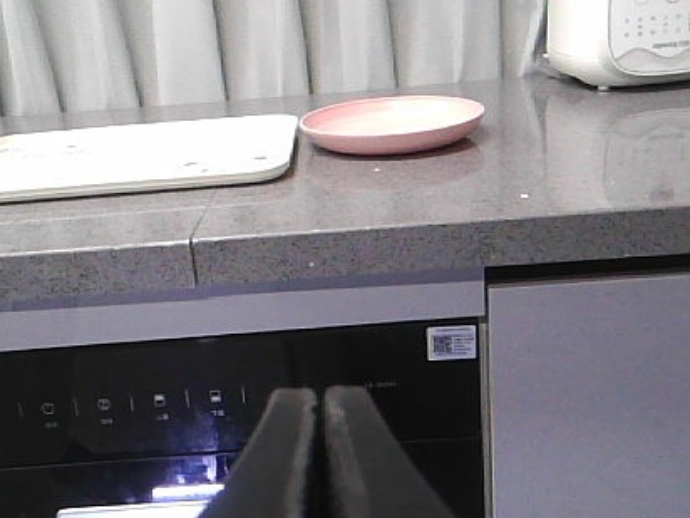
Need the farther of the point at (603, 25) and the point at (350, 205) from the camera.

The point at (603, 25)

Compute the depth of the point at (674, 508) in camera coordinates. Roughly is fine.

Approx. 29 inches

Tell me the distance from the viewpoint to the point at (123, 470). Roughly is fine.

Approx. 29 inches

